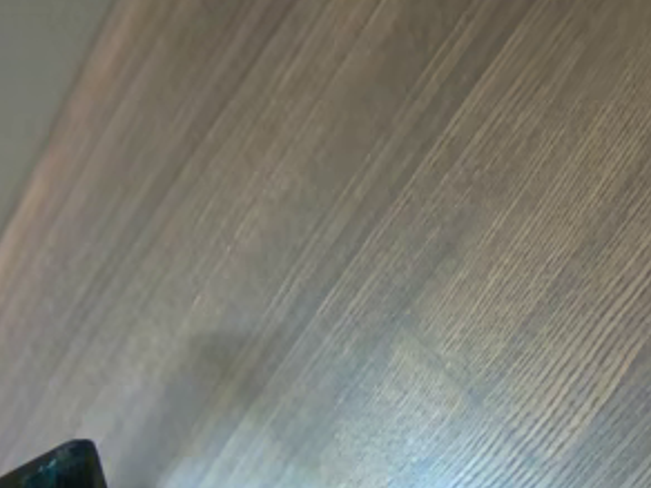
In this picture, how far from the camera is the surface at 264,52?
~42.2 cm.
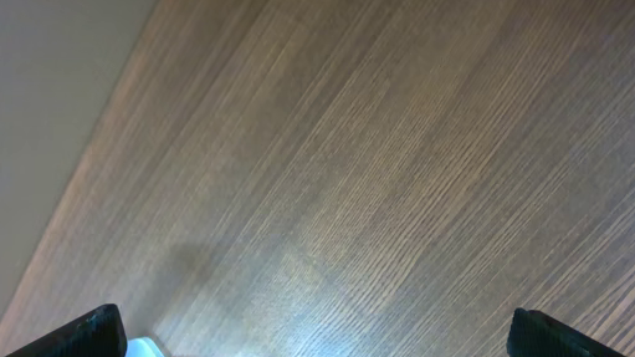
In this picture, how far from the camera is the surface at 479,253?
~30.1 cm.
